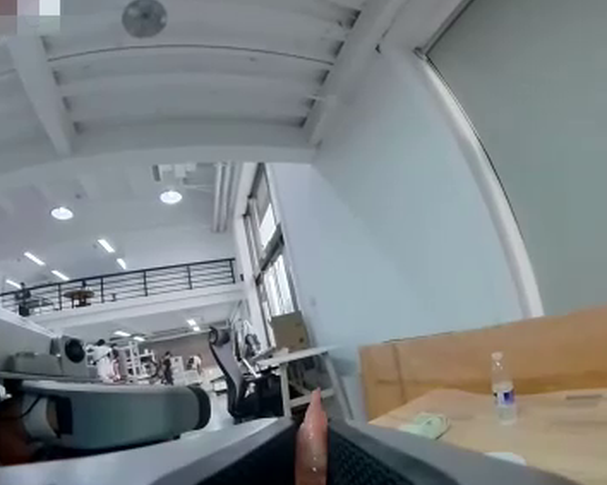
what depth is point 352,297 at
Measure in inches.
roughly 77.4 inches
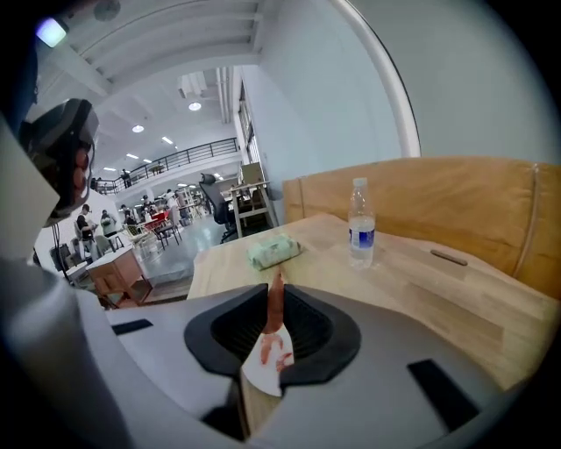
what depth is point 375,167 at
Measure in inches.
roughly 17.8 inches
